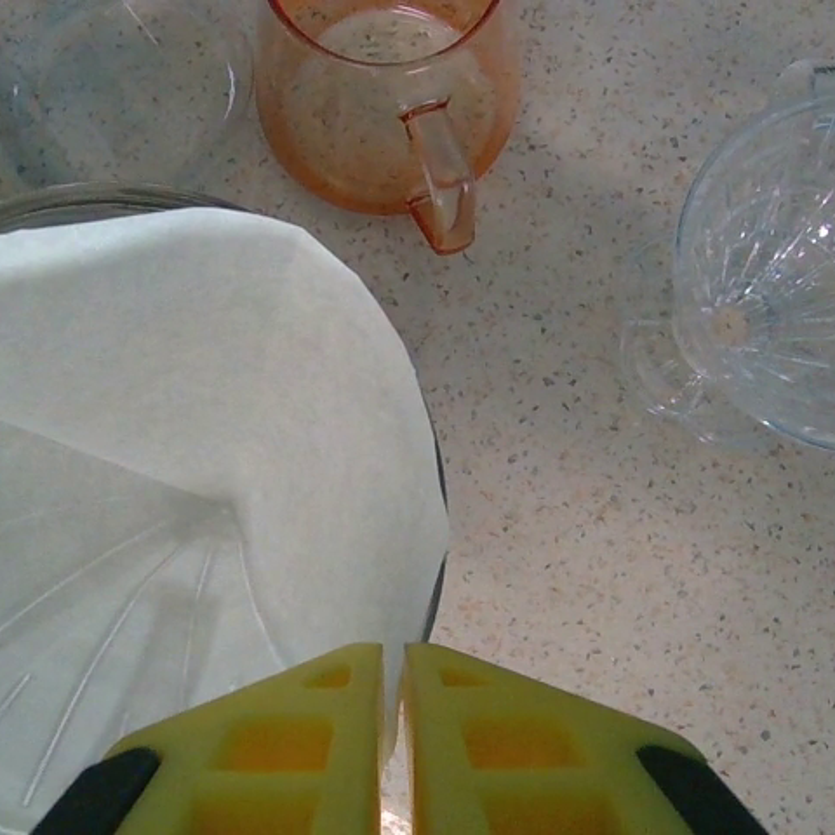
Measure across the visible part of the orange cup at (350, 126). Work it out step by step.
Real size ≈ 10.3 cm
Endpoints: (263, 126), (510, 126)
Size in the image = 510 - 263 = 247 px
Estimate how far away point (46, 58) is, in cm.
29.0
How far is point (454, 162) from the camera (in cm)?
20.6
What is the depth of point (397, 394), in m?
0.10
